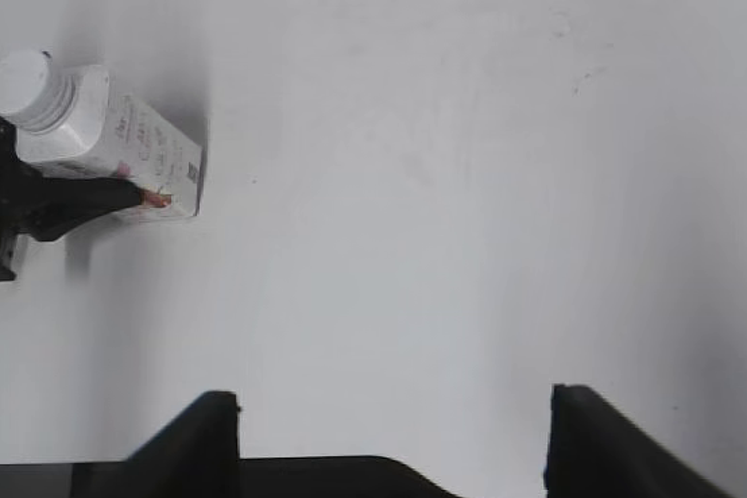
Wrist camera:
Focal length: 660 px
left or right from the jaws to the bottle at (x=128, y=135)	Left
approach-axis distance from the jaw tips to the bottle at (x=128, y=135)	0.278m
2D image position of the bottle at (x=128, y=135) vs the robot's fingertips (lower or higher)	Higher
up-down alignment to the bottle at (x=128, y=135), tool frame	0.003m up
